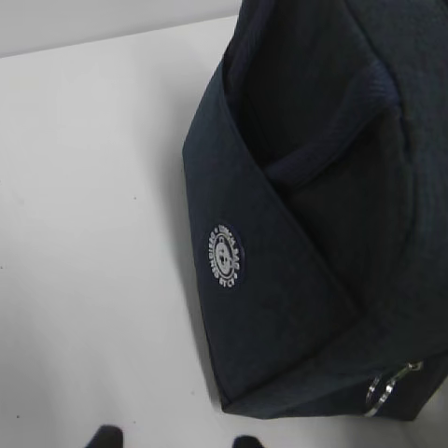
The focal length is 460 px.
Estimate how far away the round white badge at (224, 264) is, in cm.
26.7
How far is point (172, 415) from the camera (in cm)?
29.0
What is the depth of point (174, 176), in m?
0.37
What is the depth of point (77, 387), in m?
0.29
